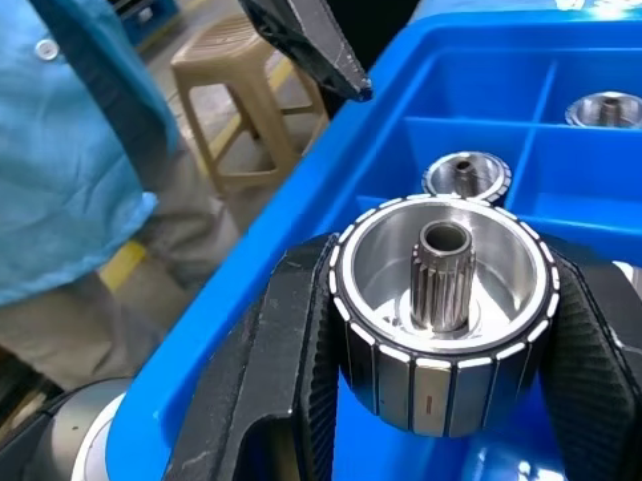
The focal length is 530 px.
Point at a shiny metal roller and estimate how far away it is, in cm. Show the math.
Location: (445, 285)
Edge pixels: (444, 195), (444, 435)
Size in the image = 435 - 195 = 240 px
Actual size ~ 3.8 cm
Depth = focal length * actual size / size in the image = 530 * 3.8 / 240 = 8.4 cm
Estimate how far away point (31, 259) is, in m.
0.579
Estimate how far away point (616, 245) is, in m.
0.157
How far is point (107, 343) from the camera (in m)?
0.743
